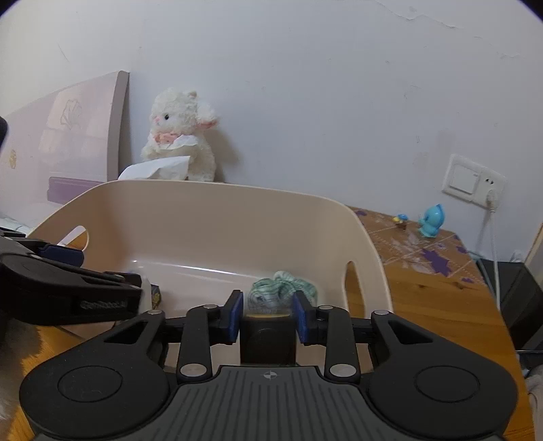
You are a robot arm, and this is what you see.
**Give me the depth of point (x=388, y=197).**
50.4 centimetres

**Give me the depth of point (x=299, y=45).**
38.5 centimetres

**Give me the depth of point (x=319, y=268).**
28.4 centimetres

**Give me the depth of point (x=174, y=54).**
43.6 centimetres

**Give me the depth of point (x=193, y=351).**
6.6 centimetres

**Give me the depth of point (x=455, y=139).**
39.5 centimetres

